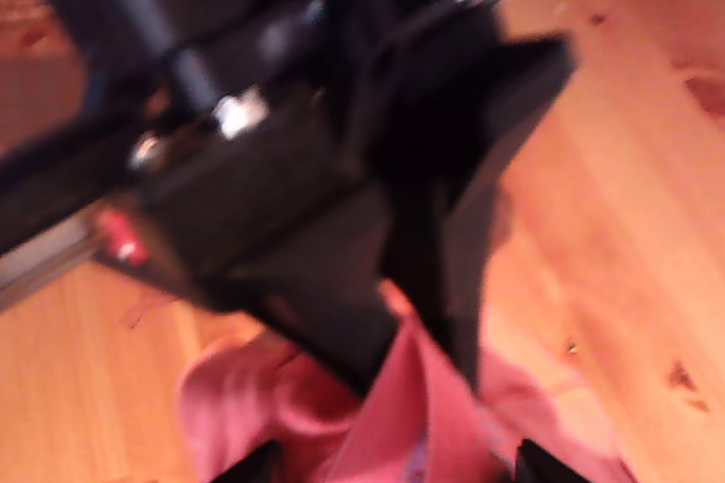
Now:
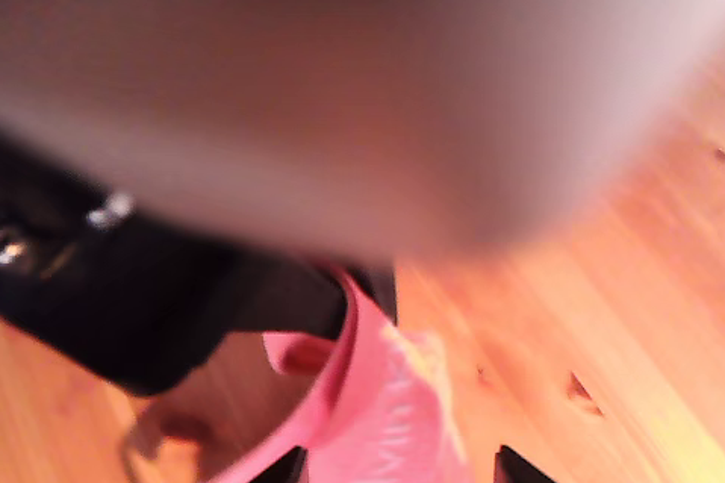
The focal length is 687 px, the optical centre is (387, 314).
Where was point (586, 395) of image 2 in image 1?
[692, 388]
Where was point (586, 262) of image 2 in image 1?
[712, 239]
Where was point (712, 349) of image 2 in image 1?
out of view
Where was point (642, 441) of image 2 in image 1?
out of view
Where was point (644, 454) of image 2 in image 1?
out of view
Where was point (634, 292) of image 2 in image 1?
out of view
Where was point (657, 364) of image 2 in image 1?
out of view
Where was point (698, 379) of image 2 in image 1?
out of view
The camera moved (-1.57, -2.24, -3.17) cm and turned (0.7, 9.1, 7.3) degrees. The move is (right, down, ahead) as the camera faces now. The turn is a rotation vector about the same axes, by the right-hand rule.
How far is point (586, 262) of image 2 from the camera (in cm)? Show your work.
Same point in image 1: (712, 239)
Lens distortion: small
Corrected for the turn = (712, 239) rotated by (-0.7, -9.1, -7.3) degrees = (576, 220)
Parallax in y = 220 - 262 = -42 px
Pixels from centre = 220 - 314 = -94 px
Depth = (focal length * move down - pixels from centre * move ahead) / parallax = (687 * (-2.24) - (-94) * (-3.17)) / (-42) = (-1538.88 - 297.98) / (-42) = -1836.86 / (-42) = 43.7 cm
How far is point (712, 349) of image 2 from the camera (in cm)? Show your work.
Same point in image 1: out of view, so can't triangulate
Depth ~ 41.7 cm
